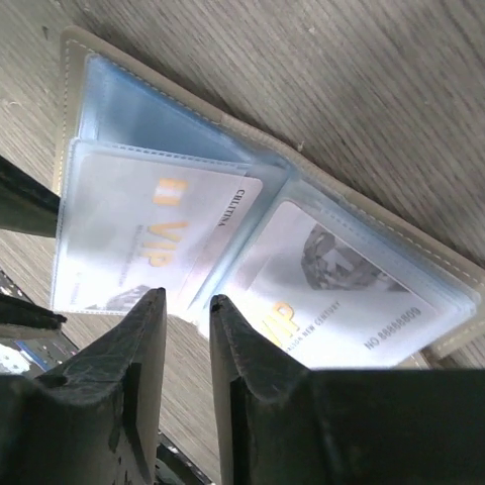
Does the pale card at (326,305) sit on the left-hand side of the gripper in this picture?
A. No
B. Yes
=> A
